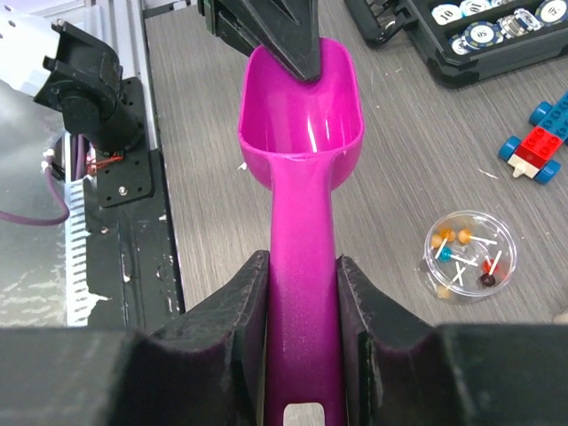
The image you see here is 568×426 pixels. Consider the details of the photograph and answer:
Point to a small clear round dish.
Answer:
(470, 256)

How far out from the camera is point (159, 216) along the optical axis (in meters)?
0.477

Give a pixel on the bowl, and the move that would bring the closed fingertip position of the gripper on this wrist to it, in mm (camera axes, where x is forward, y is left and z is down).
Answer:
[301, 116], offset (71, -2, -75)

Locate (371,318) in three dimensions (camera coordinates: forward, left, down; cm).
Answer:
(8.3, -1.9, 2.3)

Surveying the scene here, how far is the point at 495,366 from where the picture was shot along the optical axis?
31 mm

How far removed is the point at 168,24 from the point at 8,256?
0.405 metres

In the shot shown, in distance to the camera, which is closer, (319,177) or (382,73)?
(319,177)

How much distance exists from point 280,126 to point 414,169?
0.283 metres

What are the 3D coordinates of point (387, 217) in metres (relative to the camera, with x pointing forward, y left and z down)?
(0.430, -0.119, 0.006)

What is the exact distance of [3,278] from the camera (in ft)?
1.567

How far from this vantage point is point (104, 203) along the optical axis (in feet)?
1.613

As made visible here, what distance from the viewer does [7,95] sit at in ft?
1.990

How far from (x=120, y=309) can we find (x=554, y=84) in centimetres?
59.2

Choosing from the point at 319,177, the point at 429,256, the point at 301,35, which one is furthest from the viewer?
the point at 429,256

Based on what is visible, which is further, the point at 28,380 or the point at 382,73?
the point at 382,73

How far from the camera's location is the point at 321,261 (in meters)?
0.127

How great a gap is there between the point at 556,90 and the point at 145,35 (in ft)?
1.949

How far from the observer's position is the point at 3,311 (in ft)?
1.508

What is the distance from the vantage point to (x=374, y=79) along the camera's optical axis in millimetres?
512
